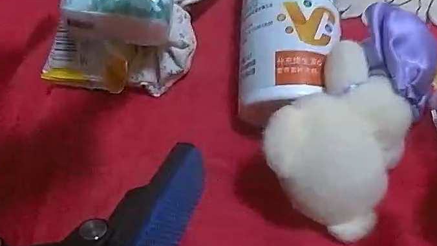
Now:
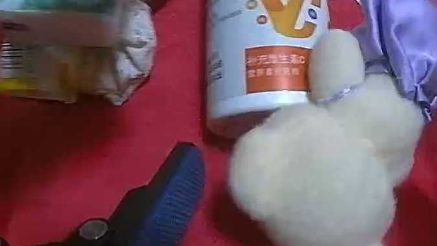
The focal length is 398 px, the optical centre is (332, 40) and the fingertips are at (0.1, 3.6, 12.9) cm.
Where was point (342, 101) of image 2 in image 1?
[349, 94]
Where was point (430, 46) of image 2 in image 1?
[420, 57]
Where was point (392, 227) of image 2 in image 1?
[385, 198]
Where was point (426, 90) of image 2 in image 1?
[415, 90]
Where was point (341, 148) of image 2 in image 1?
[347, 130]
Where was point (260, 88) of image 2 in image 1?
[287, 81]
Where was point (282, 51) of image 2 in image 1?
[304, 55]
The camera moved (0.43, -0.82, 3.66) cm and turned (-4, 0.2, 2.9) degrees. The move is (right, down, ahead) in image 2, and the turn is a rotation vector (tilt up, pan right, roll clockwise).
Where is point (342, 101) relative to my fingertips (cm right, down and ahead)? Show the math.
In image 1: (349, 94)
Lens distortion: small
Corrected for the turn = (349, 94) rotated by (4, -0.2, -2.9) degrees = (349, 65)
Shift in y = 65 - 101 = -36 px
Pixels from centre = 65 - 40 = 25 px
Depth = (focal length · move down - pixels from centre · move ahead) / shift = (398 · (-0.82) - 25 · 3.66) / (-36) = (-326.36 - 91.5) / (-36) = -417.86 / (-36) = 11.6 cm
Right of the camera = (x - centre x) · depth / focal length = (342 - 332) · 11.6 / 398 = 0.3 cm
Down from the camera = (y - centre y) · depth / focal length = (101 - 40) · 11.6 / 398 = 1.8 cm
Offset = (right, down, depth) - fingertips = (0.3, 1.8, 11.6) - (0.1, 3.6, 12.9) = (0.2, -1.8, -1.3) cm
Would the fingertips close on that exact spot? no
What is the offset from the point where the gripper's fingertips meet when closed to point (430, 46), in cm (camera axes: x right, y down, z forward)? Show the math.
In image 1: (420, 57)
Lens distortion: small
Corrected for the turn = (420, 57) rotated by (4, -0.2, -2.9) degrees = (419, 25)
Shift in y = 25 - 46 = -21 px
Pixels from centre = 25 - 40 = -15 px
Depth = (focal length · move down - pixels from centre · move ahead) / shift = (398 · (-0.82) - (-15) · 3.66) / (-21) = (-326.36 - (-54.9)) / (-21) = -271.46 / (-21) = 12.9 cm
Right of the camera = (x - centre x) · depth / focal length = (430 - 332) · 12.9 / 398 = 3.2 cm
Down from the camera = (y - centre y) · depth / focal length = (46 - 40) · 12.9 / 398 = 0.2 cm
Offset = (right, down, depth) - fingertips = (3.2, 0.2, 12.9) - (0.1, 3.6, 12.9) = (3.1, -3.4, 0.0) cm
Would the fingertips close on that exact spot? no
